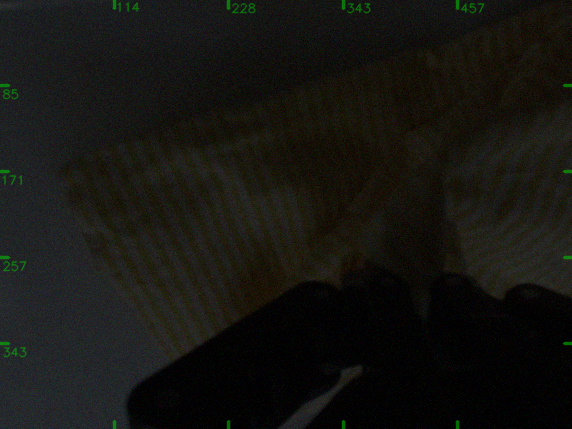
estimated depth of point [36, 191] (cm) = 30.5
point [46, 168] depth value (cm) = 30.1
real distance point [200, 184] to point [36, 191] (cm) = 12.5
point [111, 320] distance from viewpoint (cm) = 32.9
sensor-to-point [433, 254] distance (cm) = 15.0
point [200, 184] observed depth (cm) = 25.3
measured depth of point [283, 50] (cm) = 26.4
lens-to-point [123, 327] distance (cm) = 33.0
